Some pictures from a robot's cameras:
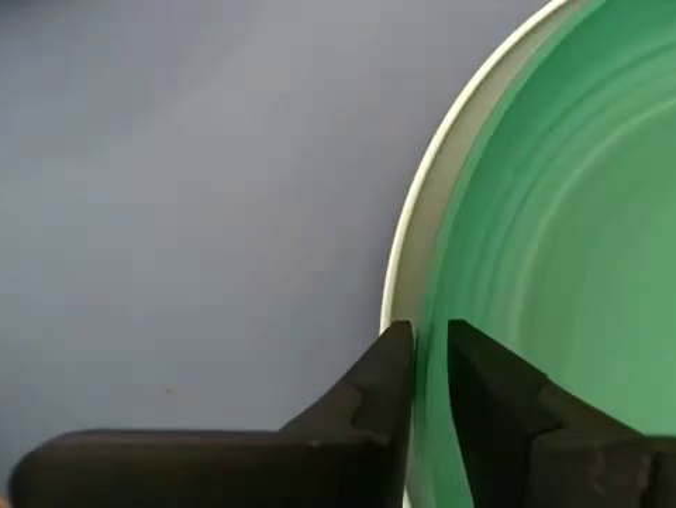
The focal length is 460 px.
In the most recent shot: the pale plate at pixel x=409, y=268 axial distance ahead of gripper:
17 millimeters
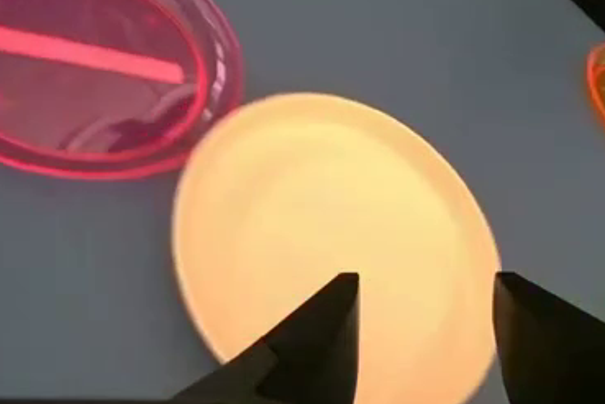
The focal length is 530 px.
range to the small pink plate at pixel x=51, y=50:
262 millimeters
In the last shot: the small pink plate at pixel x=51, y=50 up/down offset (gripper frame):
37 millimeters up
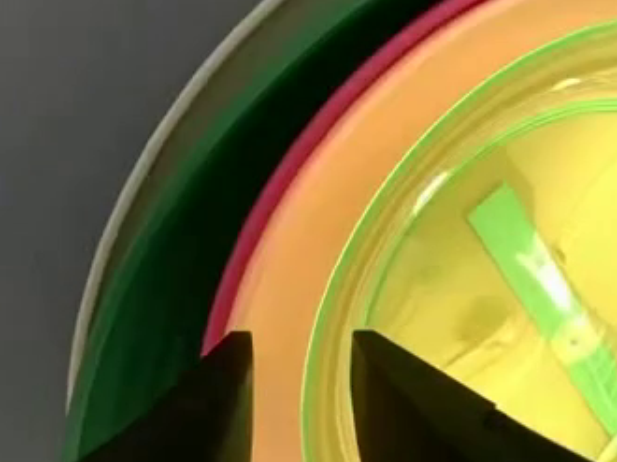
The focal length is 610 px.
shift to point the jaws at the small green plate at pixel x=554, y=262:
68 millimeters to the right, then 1 millimeter up
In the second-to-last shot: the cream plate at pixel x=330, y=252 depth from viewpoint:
292 millimeters
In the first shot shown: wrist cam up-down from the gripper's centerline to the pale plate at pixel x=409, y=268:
11 millimeters up
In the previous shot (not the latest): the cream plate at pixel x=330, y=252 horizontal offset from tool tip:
35 millimeters to the left
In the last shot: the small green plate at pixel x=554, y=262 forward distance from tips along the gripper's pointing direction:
44 millimeters
